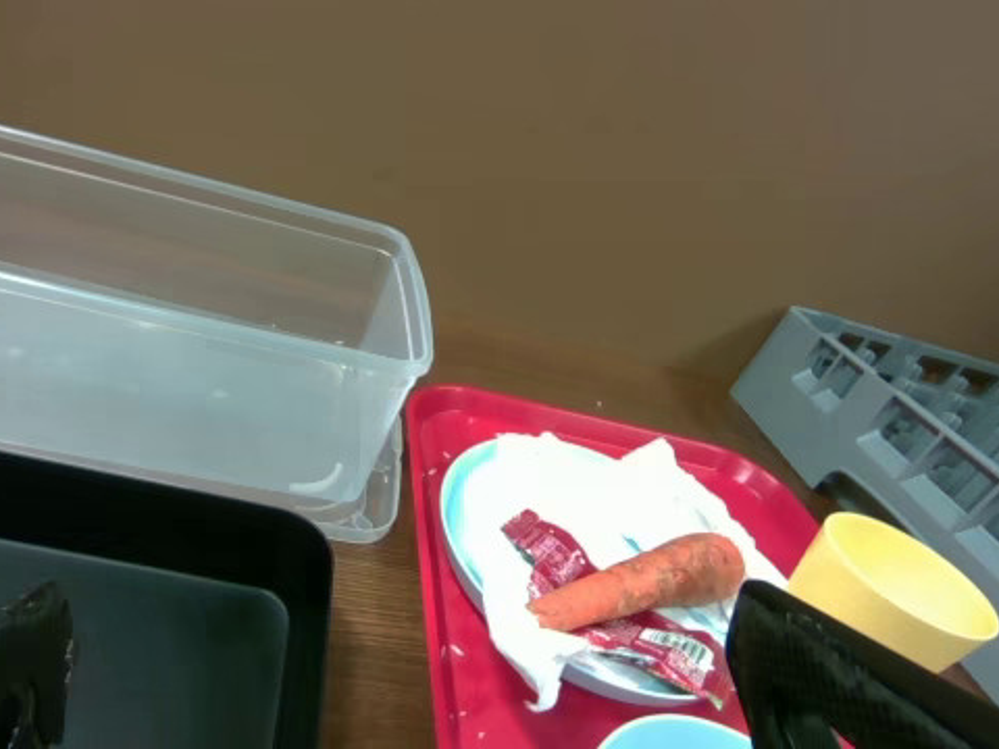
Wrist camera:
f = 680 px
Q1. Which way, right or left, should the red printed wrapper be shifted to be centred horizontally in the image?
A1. left

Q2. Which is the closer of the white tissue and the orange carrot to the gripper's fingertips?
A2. the orange carrot

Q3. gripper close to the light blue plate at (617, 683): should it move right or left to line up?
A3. right

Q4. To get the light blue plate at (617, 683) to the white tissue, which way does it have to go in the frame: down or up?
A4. up

